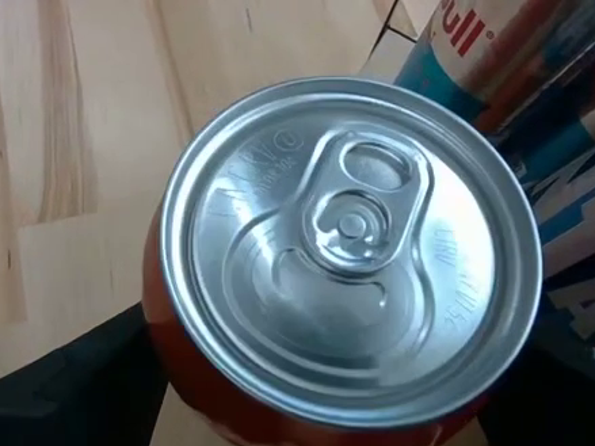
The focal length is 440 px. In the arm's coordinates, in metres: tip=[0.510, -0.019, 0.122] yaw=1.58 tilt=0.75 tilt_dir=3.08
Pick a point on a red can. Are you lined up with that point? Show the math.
Red can: pixel (343, 265)
Spot straight below the gripper: (320, 315)
Offset right in the picture ≈ -0.003 m
Offset up in the picture ≈ -0.001 m
Picture right, in the arm's axes = (cos(yaw), sin(yaw)) = (cos(1.58), sin(1.58)) = (-0.009, 1.000)
Picture up, in the arm's axes = (-sin(yaw), cos(yaw)) = (-1.000, -0.009)
Move = offset right × picture right + offset up × picture up = -0.003 × (-0.009, 1.000) + (-0.001) × (-1.000, -0.009) = (0.001, -0.003) m
New position = tip + move = (0.510, -0.019) + (0.001, -0.003) = (0.511, -0.022) m
Length of the move = √(0.001² + (-0.003)²) = 0.003 m
Lined up (within 0.02 m)? 0.003 < 0.02, so yes
